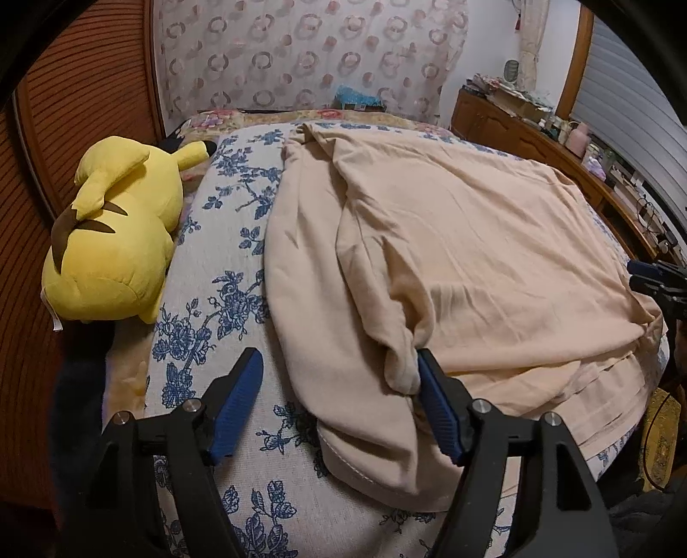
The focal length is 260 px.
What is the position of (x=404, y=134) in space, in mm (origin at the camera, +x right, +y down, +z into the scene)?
(95, -216, 318)

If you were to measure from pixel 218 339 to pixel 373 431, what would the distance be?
0.088 m

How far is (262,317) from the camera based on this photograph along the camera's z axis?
138 mm

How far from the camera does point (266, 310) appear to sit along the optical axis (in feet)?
0.461

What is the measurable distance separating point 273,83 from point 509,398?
6.936ft

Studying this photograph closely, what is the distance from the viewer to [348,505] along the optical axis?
0.278 feet

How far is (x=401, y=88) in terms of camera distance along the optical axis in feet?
5.189

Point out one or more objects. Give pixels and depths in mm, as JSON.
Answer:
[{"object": "yellow plush toy", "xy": [116, 232], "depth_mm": 285}, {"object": "blue-flowered bedspread", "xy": [223, 266], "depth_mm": 155}, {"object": "beige garment", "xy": [451, 241], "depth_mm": 174}]

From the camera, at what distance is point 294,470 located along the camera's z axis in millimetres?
94

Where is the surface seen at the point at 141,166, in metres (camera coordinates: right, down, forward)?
(-0.365, -0.228, 0.358)

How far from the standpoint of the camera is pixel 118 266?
27.5 cm

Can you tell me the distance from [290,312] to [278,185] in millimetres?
127

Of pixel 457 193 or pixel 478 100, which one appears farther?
pixel 478 100

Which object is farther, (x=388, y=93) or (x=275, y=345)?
(x=388, y=93)

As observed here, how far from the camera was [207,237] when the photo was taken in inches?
6.65

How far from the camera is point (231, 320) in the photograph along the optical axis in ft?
0.441

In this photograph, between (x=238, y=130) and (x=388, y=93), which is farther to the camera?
(x=388, y=93)

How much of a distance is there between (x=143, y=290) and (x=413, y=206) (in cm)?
37.1
